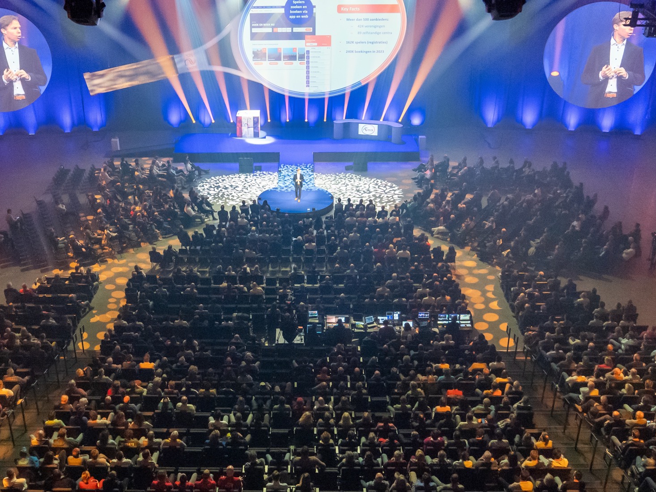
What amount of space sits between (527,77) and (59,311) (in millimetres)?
23165

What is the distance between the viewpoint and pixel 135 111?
30333 millimetres

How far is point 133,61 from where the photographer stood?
29374 mm

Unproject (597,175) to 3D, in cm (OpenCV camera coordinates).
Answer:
(936, -247, 2497)

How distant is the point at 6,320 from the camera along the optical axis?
13.4 m

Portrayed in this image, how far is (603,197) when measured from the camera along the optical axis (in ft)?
74.8

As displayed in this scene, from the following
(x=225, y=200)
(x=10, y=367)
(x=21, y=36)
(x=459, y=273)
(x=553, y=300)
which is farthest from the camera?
(x=21, y=36)

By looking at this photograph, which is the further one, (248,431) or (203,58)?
(203,58)

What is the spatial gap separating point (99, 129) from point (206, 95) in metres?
5.05

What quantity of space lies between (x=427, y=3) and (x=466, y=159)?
7.62 metres

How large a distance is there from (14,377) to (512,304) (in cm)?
1028

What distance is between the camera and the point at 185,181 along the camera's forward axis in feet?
78.0

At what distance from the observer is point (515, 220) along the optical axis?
19.4 m

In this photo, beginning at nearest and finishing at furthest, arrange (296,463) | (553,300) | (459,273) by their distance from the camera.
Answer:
(296,463) → (553,300) → (459,273)

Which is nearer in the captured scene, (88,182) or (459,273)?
(459,273)

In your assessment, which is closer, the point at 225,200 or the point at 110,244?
the point at 110,244

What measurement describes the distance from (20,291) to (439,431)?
1056 centimetres

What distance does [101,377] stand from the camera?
11.5m

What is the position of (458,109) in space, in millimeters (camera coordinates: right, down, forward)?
(5693, -6020, 31107)

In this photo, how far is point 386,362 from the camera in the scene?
12205 millimetres

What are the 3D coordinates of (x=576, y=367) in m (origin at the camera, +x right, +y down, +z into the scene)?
(4.22, 2.06, 12.14)

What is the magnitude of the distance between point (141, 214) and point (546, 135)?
18.3m

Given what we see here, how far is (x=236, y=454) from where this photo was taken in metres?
10.1
